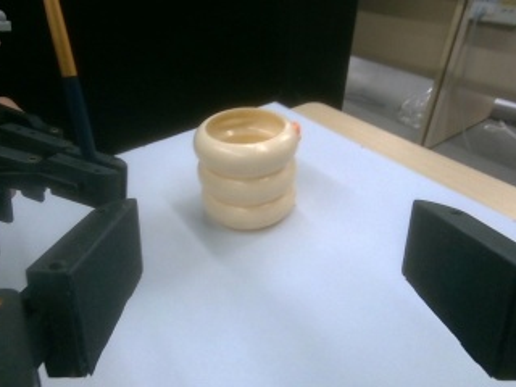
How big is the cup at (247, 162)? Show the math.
Actual span ≈ 12.8 cm
Edge pixels: (247, 108), (247, 229)
Apparent span = 229 - 108 = 121 px
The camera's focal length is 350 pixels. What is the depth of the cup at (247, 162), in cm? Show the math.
Depth = focal length × actual span / apparent span = 350 × 12.8 / 121 = 37.0 cm
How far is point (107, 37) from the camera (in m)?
0.835
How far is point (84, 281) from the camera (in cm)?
6.9
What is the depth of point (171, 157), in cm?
48.5
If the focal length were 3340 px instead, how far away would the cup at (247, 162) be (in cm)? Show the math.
Depth = focal length × actual span / apparent span = 3340 × 12.8 / 121 = 353.3 cm
